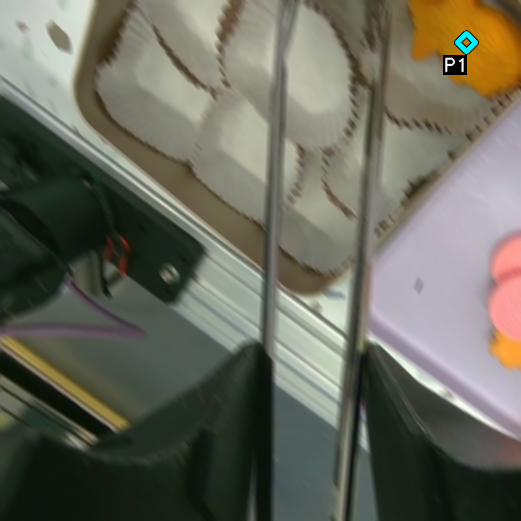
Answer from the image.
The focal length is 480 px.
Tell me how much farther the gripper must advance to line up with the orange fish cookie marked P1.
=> around 14.7 centimeters
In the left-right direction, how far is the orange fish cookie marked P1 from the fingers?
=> 7.0 centimeters right
